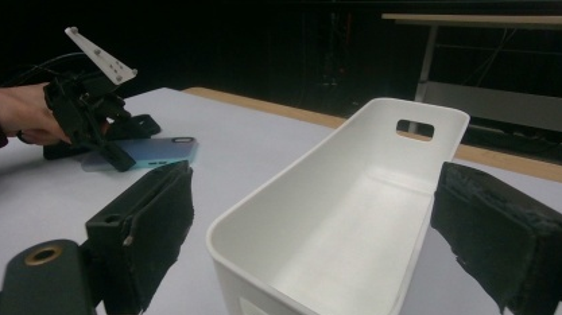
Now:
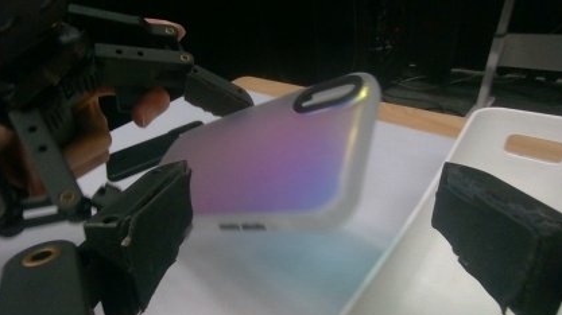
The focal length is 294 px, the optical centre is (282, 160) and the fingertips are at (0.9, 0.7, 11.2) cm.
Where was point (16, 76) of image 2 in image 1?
out of view
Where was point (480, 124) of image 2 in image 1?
[375, 110]
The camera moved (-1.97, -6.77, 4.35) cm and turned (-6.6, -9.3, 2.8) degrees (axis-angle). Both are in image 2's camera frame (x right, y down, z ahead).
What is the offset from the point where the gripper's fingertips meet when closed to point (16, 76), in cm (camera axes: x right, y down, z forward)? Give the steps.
Match in image 1: out of view, so can't triangulate
Depth ~ 11.9 cm
Right of the camera ~ -10.9 cm
Down from the camera ~ -3.5 cm
From the fingertips = (right, down, depth) - fingertips = (-10.9, -3.5, 11.9) - (0.9, 0.7, 11.2) = (-11.8, -4.2, 0.7) cm
Would closing now pinch that exact spot? no
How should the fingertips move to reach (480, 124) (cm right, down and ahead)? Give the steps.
Match in image 1: (375, 110)
Lens distortion: small
Corrected for the turn = (375, 110) rotated by (6.6, 9.3, -2.8) degrees = (431, 63)
Parallax in y = 63 - 124 = -61 px
Pixels from centre = 63 - 160 = -97 px
Depth = (focal length * move down - pixels from centre * move ahead) / parallax = (294 * (-6.77) - (-97) * 4.35) / (-61) = (-1990.38 - (-421.95)) / (-61) = -1568.43 / (-61) = 25.7 cm
Right of the camera ~ 17.5 cm
Down from the camera ~ -3.2 cm
From the fingertips = (right, down, depth) - fingertips = (17.5, -3.2, 25.7) - (0.9, 0.7, 11.2) = (16.6, -3.9, 14.5) cm
Would closing now pinch that exact spot? no
